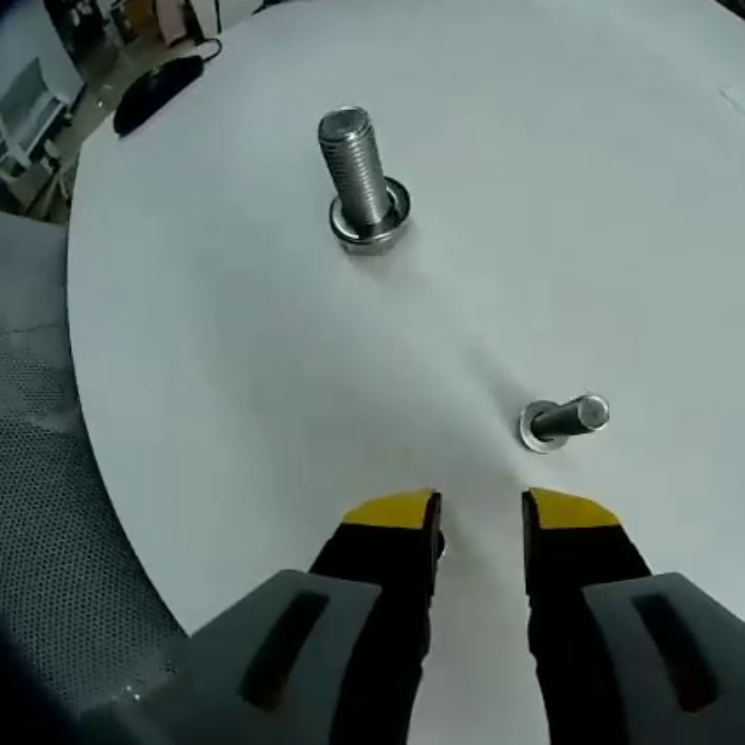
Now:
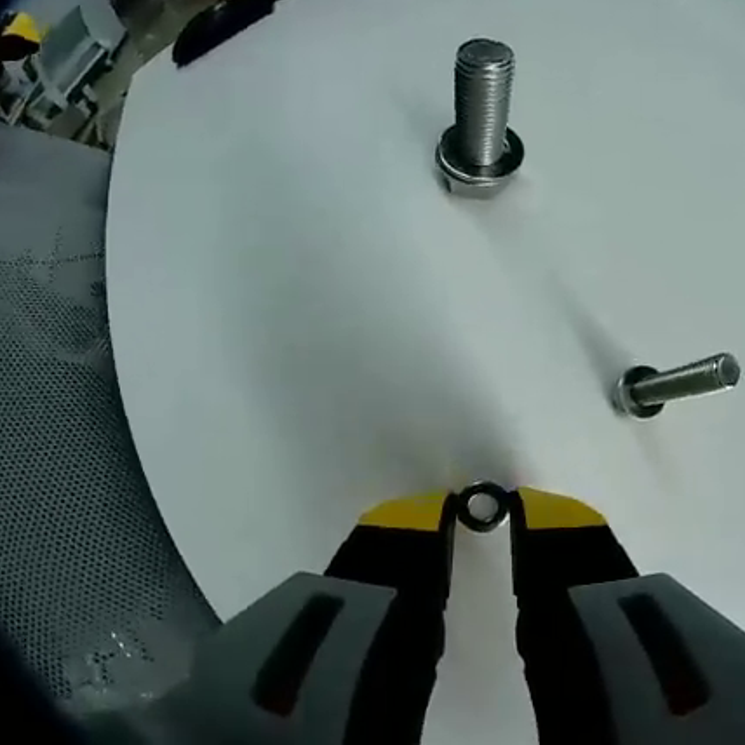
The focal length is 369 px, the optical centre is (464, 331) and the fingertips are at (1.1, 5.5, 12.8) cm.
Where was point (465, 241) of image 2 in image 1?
[368, 297]
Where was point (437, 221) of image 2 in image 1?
[341, 281]
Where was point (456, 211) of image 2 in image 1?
[357, 269]
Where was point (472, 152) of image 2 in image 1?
[361, 213]
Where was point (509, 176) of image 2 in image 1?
[400, 228]
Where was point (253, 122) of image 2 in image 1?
[184, 195]
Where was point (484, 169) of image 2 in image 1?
[377, 227]
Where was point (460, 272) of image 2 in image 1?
[361, 329]
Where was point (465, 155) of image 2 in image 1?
[355, 218]
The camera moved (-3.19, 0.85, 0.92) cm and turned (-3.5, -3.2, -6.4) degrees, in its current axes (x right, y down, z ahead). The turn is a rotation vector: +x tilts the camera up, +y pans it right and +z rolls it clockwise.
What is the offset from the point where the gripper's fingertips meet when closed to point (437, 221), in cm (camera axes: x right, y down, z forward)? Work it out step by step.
Match in image 1: (341, 281)
Lens distortion: too large to triangulate
Estimated depth ≈ 15.0 cm
Right of the camera = (x - centre x) · depth / focal length = (437 - 464) · 15.0 / 369 = -1.1 cm
Down from the camera = (y - centre y) · depth / focal length = (221 - 331) · 15.0 / 369 = -4.5 cm
From the fingertips = (right, down, depth) - fingertips = (-1.1, -4.5, 15.0) - (1.1, 5.5, 12.8) = (-2.2, -10.0, 2.2) cm
Between the fingers? no
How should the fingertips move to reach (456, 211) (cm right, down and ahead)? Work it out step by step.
Match in image 1: (357, 269)
Lens distortion: small
Corrected for the turn = (357, 269) rotated by (3.5, 3.2, 6.4) degrees = (387, 236)
Disparity in x = 387 - 456 = -69 px
Pixels from centre = 387 - 464 = -77 px
Depth = (focal length · move right - pixels from centre · move ahead) / disparity = (369 · (-3.19) - (-77) · 0.92) / (-69) = (-1177.11 - (-70.84)) / (-69) = -1106.27 / (-69) = 16.0 cm
Right of the camera ≈ -0.4 cm
Down from the camera ≈ -5.5 cm
From the fingertips = (right, down, depth) - fingertips = (-0.4, -5.5, 16.0) - (1.1, 5.5, 12.8) = (-1.5, -11.0, 3.2) cm
Between the fingers? no
